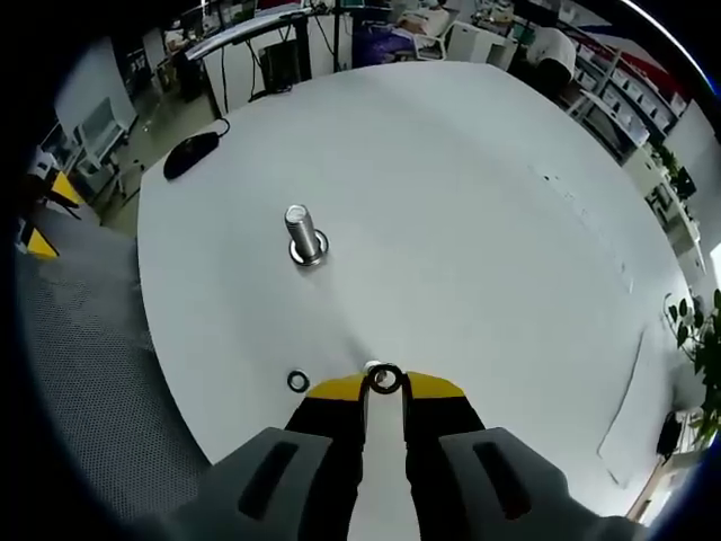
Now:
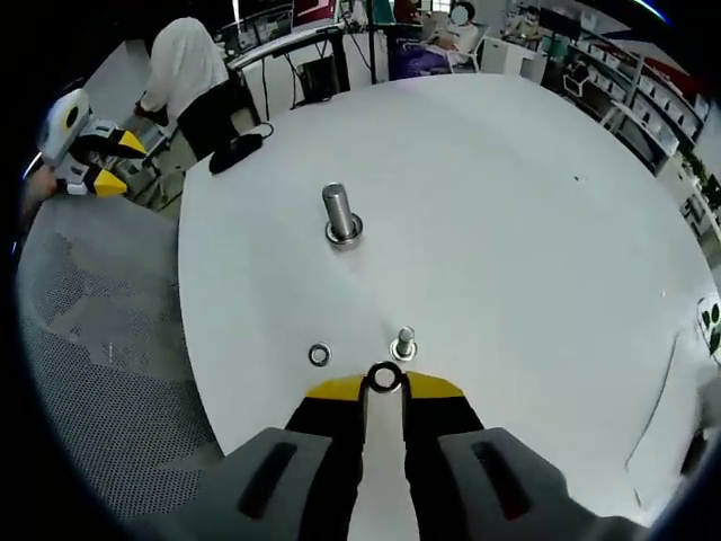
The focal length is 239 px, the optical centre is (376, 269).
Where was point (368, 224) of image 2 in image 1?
[334, 239]
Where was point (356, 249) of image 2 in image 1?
[323, 269]
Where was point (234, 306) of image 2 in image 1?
[204, 333]
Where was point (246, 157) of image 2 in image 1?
[202, 159]
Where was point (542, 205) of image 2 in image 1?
[512, 210]
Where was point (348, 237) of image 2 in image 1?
[314, 257]
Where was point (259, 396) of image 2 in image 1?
[244, 424]
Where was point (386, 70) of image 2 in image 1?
[350, 53]
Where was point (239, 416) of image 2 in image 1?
[228, 444]
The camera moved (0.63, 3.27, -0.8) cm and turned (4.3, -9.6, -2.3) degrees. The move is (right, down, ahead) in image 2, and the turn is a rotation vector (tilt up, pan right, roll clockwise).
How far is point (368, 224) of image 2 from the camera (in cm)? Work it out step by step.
Same point in image 1: (334, 239)
Lens distortion: small
Corrected for the turn = (334, 239) rotated by (-4.3, 9.6, 2.3) degrees = (375, 257)
Disparity in y = 257 − 224 = 33 px
Pixels from centre = 257 − 269 = -12 px
Depth = (focal length × move down − pixels from centre × move ahead) / disparity = (239 × 3.27 − (-12) × (-0.8)) / 33 = (781.53 − 9.6) / 33 = 771.93 / 33 = 23.4 cm
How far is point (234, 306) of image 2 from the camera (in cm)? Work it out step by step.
Same point in image 1: (204, 333)
Lens distortion: too large to triangulate
Depth ≈ 20.8 cm
